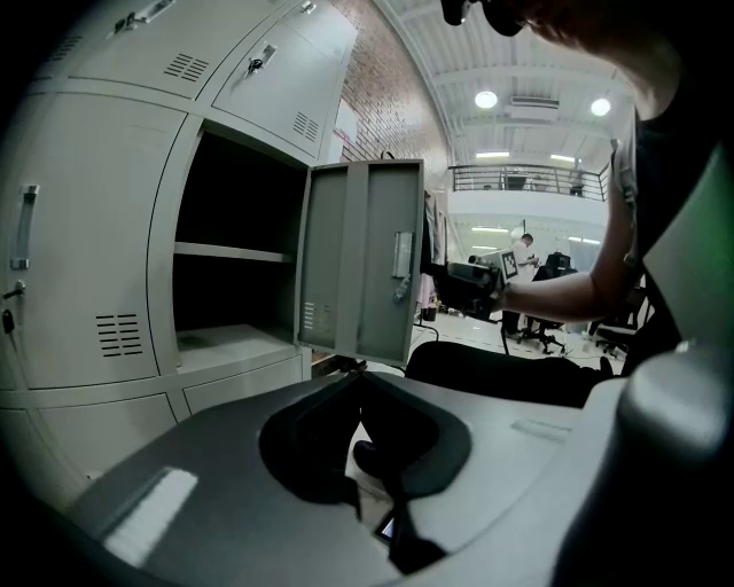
Prompt: Estimate how far from the lens the door @ (361,258) is. Round it. Spell it out.
Response: thirty-five centimetres

Prompt: How far is the point at (281,311) from the point at (412,312)? Round it. Spell it out.
Response: thirty-six centimetres

Prompt: Give the 3D distance separating the door @ (361,258) and the point at (333,217). Round it. Spell it out.
Response: twelve centimetres

Prompt: Can you tell how far the point at (333,217) is from the camera? Round it. Spell it out.
Response: thirty-six centimetres

Prompt: How far into the scene is the point at (281,311), counting from the camera? Round it. Spell it out.
Response: forty-six centimetres

Prompt: What is the distance between the point at (499,272) and the point at (356,336), measured point to point? Round it. Spell it out.
Response: thirty-one centimetres

Prompt: i need the depth for the point at (499,272)
Round it. Spell it out.
Response: twenty-eight centimetres

